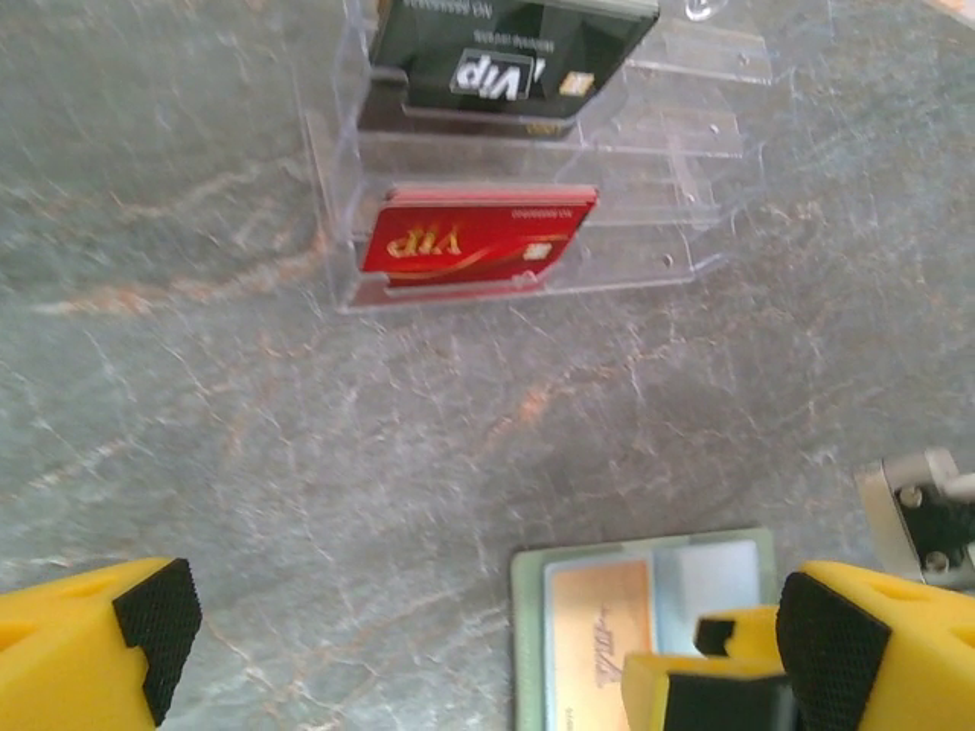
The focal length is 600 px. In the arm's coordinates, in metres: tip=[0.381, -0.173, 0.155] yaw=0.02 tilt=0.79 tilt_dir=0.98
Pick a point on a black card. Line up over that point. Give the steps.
Black card: at (511, 54)
Spot straight below the gripper: (298, 522)
Offset right in the image: about 0.042 m
Offset up in the image: about 0.147 m
Image right, in the arm's axes = (cos(yaw), sin(yaw)) = (cos(0.02), sin(0.02)) = (1.000, 0.020)
Image up, in the arm's axes = (-sin(yaw), cos(yaw)) = (-0.020, 1.000)
Move = offset right * image right + offset up * image up = 0.042 * (1.000, 0.020) + 0.147 * (-0.020, 1.000) = (0.039, 0.148) m
Target = tip + move = (0.381, -0.173) + (0.039, 0.148) = (0.420, -0.025) m
Distance to move = sqrt(0.039^2 + 0.148^2) = 0.153 m
Lined up before moving (within 0.02 m)? 0.153 >= 0.02, so no
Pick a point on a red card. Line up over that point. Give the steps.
Red card: at (479, 245)
Spot straight below the gripper: (298, 522)
Offset right in the image: about 0.056 m
Offset up in the image: about 0.103 m
Image right, in the arm's axes = (cos(yaw), sin(yaw)) = (cos(0.02), sin(0.02)) = (1.000, 0.020)
Image up, in the arm's axes = (-sin(yaw), cos(yaw)) = (-0.020, 1.000)
Move = offset right * image right + offset up * image up = 0.056 * (1.000, 0.020) + 0.103 * (-0.020, 1.000) = (0.054, 0.104) m
Target = tip + move = (0.381, -0.173) + (0.054, 0.104) = (0.435, -0.069) m
Distance to move = sqrt(0.054^2 + 0.104^2) = 0.117 m
Lined up before moving (within 0.02 m)? 0.117 >= 0.02, so no
